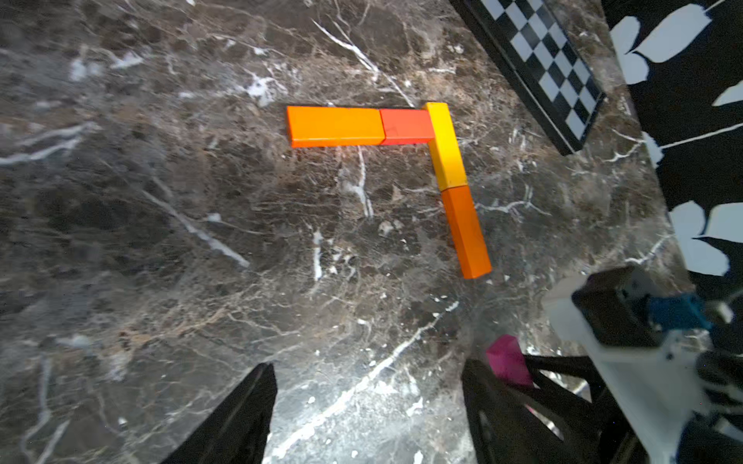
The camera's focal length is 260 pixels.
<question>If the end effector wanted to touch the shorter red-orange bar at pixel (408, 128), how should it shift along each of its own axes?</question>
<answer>Right 0.045 m, up 0.051 m, forward 0.216 m.</answer>
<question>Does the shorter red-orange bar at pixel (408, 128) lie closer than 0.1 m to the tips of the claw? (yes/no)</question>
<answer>No.</answer>
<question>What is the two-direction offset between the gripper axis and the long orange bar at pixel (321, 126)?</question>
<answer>Left 0.038 m, up 0.057 m.</answer>
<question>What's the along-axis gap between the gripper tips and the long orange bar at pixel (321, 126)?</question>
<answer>0.177 m.</answer>
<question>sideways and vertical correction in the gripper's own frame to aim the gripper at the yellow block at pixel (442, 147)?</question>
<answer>Right 0.083 m, up 0.032 m.</answer>
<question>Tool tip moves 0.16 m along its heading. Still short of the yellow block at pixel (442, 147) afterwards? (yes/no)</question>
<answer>Yes.</answer>
